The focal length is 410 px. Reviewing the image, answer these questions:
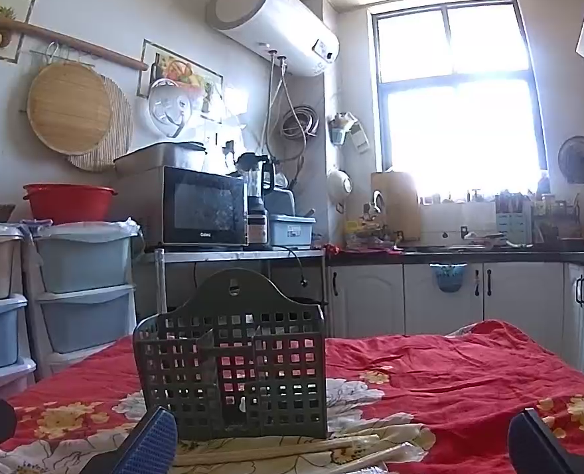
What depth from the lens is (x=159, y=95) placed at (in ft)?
5.59

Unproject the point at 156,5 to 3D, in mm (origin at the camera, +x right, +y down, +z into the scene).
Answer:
(-689, -1160, 1706)

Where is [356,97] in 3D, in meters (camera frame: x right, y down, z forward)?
(0.437, -1.031, 2.830)

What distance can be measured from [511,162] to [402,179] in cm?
74.5

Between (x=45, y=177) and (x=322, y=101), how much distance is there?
182.3 cm

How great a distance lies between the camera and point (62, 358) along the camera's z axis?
93.5cm

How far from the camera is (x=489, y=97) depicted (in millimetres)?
2460

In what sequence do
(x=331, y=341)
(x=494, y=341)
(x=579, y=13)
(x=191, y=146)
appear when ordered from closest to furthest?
(x=494, y=341) → (x=331, y=341) → (x=191, y=146) → (x=579, y=13)

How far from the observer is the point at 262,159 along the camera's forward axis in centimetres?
182.0

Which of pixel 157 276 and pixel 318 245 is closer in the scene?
pixel 157 276

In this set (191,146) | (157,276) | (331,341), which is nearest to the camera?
(331,341)

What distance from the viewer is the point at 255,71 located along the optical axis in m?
2.41

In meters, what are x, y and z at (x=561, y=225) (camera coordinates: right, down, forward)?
(1.563, -0.125, 2.018)

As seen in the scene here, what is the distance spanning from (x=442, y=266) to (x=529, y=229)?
79.5 centimetres

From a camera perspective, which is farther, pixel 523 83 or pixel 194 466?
pixel 523 83

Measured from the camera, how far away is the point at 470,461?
0.27 m

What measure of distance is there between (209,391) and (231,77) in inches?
85.09

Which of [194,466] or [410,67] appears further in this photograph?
[410,67]

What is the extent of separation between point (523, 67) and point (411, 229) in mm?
1448

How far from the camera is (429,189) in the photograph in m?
2.61

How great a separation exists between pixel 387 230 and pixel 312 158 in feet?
2.18

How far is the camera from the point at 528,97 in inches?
91.18

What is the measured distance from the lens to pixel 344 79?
288.3 centimetres
